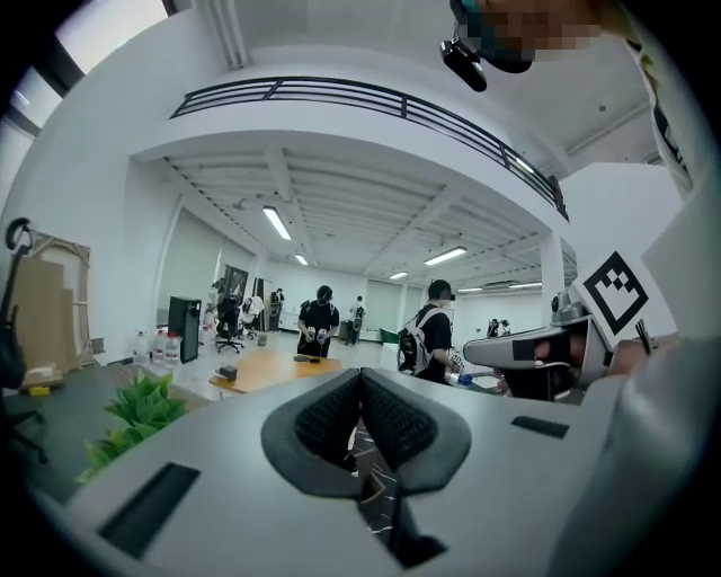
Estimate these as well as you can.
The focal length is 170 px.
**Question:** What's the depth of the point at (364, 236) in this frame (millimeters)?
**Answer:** 3744 mm

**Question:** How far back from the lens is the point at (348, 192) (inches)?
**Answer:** 88.9 in

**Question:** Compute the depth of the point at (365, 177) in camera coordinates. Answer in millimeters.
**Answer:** 1911 mm

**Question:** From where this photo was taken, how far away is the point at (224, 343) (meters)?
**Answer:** 3.416 m

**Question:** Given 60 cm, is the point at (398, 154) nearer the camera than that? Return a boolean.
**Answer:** false

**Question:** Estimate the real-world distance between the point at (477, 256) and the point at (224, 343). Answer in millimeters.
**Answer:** 6430 mm

